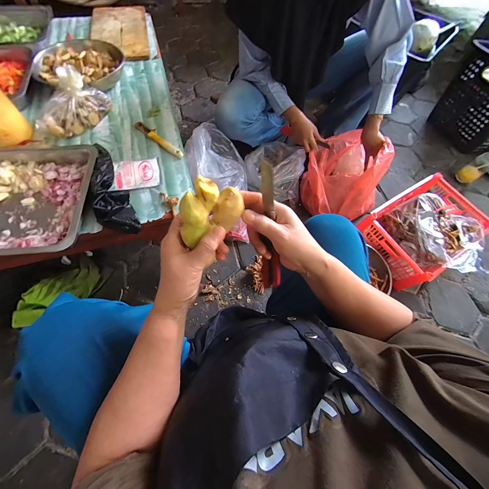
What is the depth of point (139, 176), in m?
0.511
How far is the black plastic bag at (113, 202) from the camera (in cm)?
47.7
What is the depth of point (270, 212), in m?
0.309
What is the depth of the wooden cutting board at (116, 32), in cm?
80.1
